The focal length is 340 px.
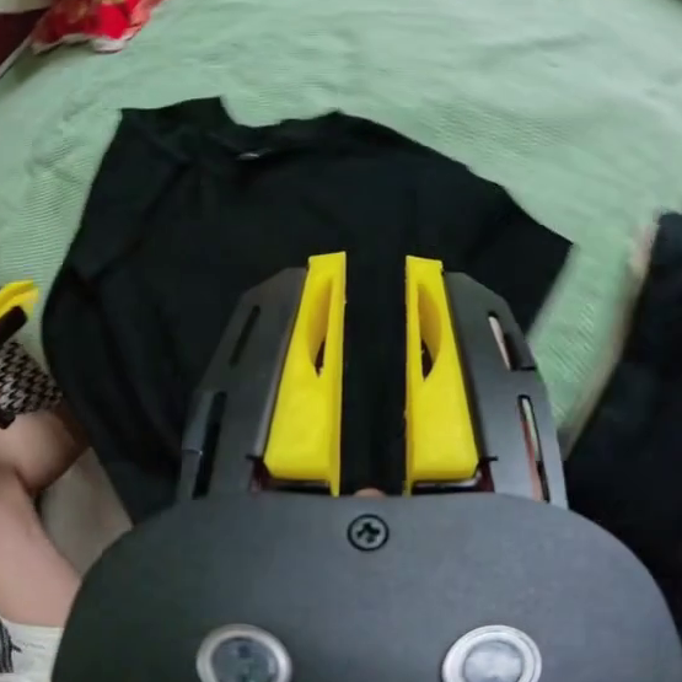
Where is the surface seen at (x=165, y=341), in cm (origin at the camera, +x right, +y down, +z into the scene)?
(-16.9, 0.5, 31.1)

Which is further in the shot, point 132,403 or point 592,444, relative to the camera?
point 132,403

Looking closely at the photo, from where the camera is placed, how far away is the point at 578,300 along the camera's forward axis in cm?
26.7

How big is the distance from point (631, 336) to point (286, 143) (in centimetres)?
36.5

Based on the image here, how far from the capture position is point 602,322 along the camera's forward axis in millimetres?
259

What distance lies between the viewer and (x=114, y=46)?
0.41 metres

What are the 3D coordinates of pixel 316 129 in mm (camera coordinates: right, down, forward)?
(-31, -220, 315)

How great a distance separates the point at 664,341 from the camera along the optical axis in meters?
0.17

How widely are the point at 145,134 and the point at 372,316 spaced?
359 millimetres

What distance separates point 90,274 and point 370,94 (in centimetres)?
38.2

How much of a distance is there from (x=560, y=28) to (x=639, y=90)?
0.561ft

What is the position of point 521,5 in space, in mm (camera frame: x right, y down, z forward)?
(298, -557, 335)

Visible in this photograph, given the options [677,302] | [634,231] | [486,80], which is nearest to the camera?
[677,302]

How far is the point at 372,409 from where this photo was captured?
0.28m

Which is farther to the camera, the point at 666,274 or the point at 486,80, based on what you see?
the point at 486,80

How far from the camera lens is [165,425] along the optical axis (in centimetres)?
30.5

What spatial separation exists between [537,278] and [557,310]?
35mm

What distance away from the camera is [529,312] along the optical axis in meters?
0.27

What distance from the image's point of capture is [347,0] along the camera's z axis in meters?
0.36

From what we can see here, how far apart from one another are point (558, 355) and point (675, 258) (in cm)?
13.0

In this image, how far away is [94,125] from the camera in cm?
36.8

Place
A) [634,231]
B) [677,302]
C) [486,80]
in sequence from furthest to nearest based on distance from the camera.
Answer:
1. [486,80]
2. [634,231]
3. [677,302]
